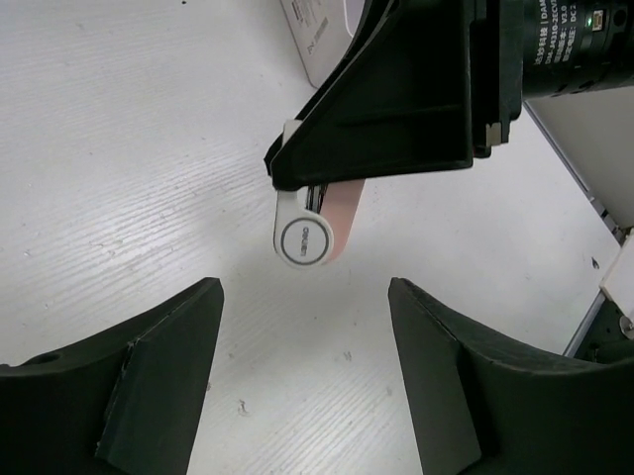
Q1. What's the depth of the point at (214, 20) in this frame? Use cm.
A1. Approximately 35.5 cm

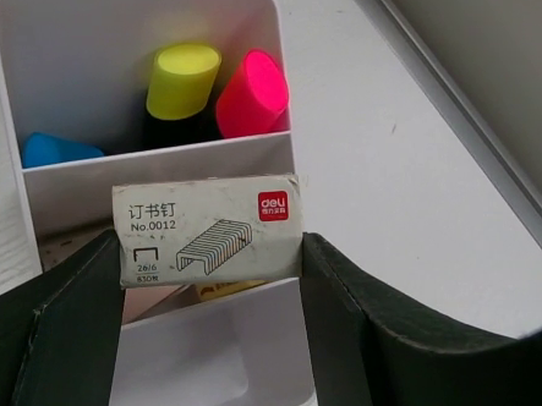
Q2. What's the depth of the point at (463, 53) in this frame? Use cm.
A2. Approximately 42.5 cm

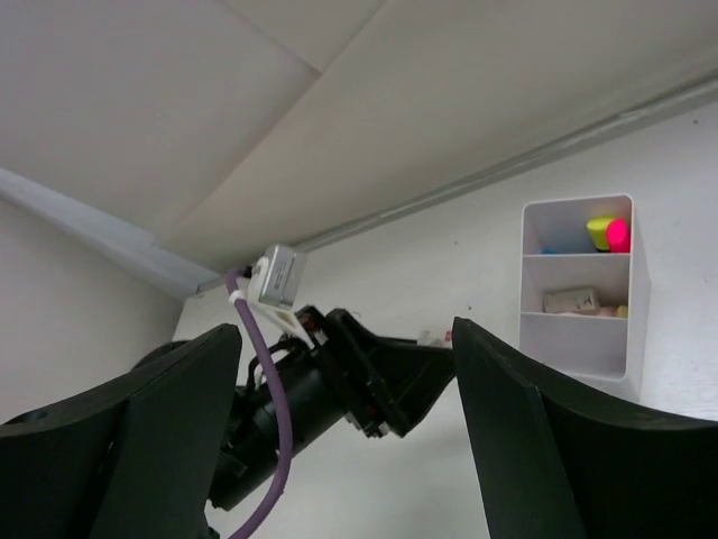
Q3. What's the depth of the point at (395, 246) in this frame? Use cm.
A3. Approximately 70.7 cm

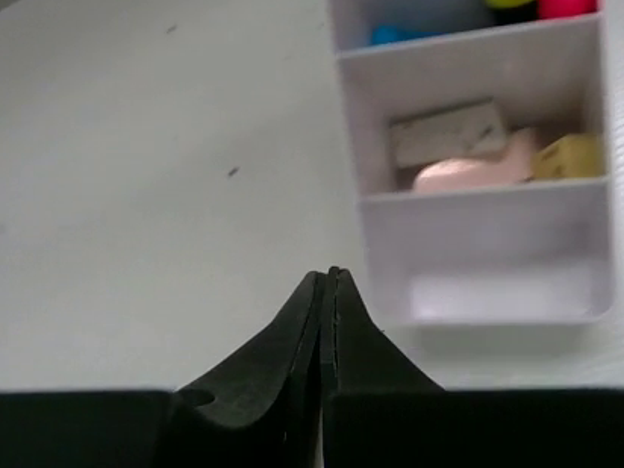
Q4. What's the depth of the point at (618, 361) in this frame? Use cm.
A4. Approximately 27.0 cm

